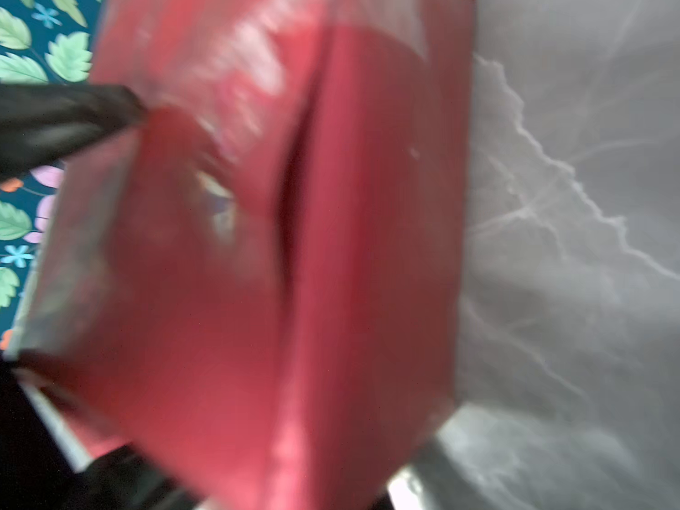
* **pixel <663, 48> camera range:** 7.9 centimeters.
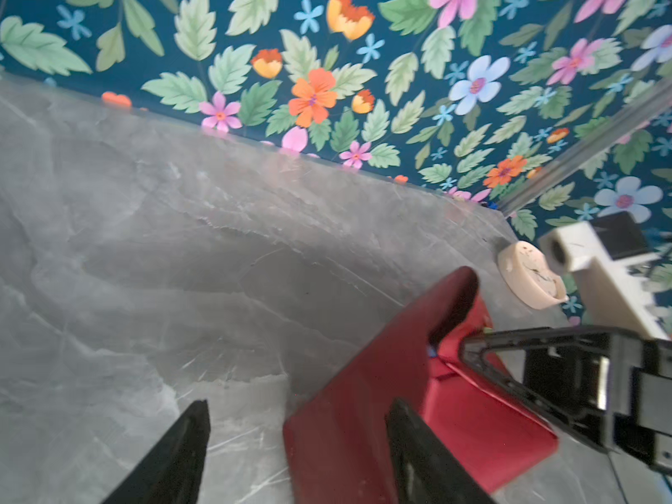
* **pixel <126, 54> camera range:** 31.0 centimeters.
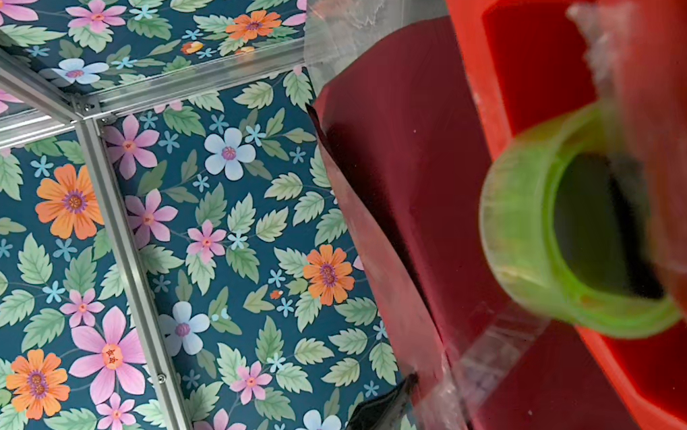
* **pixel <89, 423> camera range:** 77.6 centimeters.
